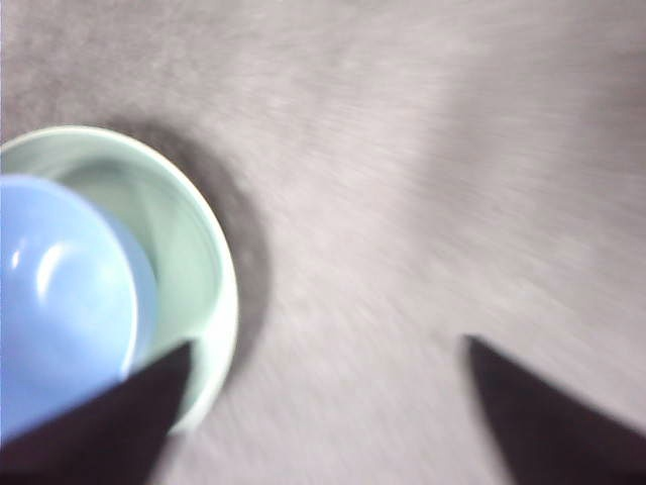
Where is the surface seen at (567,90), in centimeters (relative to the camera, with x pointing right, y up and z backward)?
(12.3, 7.8, -23.8)

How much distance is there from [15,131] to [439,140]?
26.2 cm

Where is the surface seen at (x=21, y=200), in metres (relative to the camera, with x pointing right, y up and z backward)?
(-0.163, 0.021, -0.241)

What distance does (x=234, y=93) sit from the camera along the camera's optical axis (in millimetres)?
265

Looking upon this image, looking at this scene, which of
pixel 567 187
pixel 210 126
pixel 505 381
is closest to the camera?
pixel 505 381

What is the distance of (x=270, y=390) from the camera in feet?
0.880

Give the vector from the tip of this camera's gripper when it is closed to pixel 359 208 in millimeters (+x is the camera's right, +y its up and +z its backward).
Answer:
(15, 48, -133)

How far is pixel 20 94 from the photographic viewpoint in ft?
0.942

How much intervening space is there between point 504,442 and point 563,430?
0.077 ft

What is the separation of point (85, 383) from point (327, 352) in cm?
14.3

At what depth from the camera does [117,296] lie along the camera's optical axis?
0.887ft

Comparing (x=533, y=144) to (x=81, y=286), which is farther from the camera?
(x=81, y=286)

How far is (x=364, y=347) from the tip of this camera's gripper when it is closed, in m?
0.140

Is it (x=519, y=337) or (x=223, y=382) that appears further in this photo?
(x=223, y=382)

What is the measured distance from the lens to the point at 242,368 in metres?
0.270

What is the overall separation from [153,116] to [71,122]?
0.181ft

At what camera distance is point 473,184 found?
24.7cm

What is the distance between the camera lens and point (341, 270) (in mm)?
259

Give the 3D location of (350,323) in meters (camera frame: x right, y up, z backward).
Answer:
(0.011, -0.047, -0.260)

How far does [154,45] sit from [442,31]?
166 millimetres

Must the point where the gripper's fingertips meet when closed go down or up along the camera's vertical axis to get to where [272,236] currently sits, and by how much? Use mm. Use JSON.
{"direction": "up", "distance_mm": 32}

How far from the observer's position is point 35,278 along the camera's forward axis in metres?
0.276

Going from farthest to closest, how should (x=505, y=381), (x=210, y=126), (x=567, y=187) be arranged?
(x=210, y=126) → (x=567, y=187) → (x=505, y=381)

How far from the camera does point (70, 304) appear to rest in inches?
10.96

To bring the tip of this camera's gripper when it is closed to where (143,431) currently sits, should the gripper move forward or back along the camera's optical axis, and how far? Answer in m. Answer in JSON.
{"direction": "back", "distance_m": 0.033}

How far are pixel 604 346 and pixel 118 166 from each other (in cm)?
29.1

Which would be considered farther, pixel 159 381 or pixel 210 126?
pixel 210 126
